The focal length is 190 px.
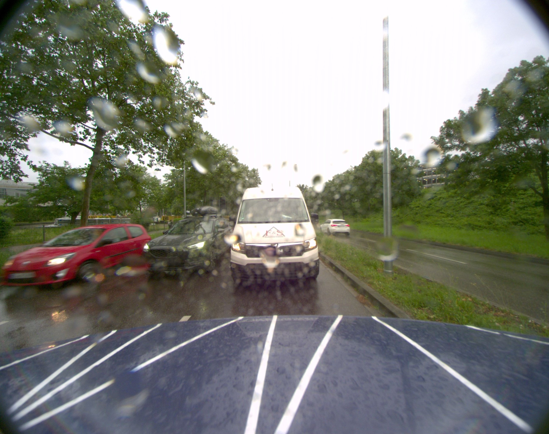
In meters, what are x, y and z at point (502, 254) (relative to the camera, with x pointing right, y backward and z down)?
(9.90, -8.43, 1.53)

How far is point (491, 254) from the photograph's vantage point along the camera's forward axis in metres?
8.60

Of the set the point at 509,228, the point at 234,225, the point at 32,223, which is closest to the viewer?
the point at 234,225

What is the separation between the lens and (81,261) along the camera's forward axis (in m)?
4.93

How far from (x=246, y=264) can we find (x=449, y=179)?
1578cm

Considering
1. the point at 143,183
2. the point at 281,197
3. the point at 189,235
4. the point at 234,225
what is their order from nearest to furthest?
the point at 234,225 → the point at 281,197 → the point at 189,235 → the point at 143,183

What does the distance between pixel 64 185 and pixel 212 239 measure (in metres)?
28.8

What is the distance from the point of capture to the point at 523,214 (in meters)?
14.6

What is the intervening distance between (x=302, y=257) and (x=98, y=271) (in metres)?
5.66

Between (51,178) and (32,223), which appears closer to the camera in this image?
(51,178)

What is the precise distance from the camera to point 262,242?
3929mm

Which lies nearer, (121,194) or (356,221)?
(121,194)

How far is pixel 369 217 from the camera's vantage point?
1522 inches

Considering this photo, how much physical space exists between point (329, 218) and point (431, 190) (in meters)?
28.6

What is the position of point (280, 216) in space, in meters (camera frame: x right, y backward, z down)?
(0.14, -6.01, -0.08)

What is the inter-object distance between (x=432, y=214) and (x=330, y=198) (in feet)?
58.5

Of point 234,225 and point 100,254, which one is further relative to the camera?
point 100,254

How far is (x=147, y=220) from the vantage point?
84.1 feet

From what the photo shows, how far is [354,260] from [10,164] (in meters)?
15.1

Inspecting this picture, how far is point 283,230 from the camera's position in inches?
174

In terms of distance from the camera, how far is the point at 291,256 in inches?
150

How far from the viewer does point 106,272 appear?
18.4 feet

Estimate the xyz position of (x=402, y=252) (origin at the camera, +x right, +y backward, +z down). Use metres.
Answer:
(6.27, -9.49, 1.62)
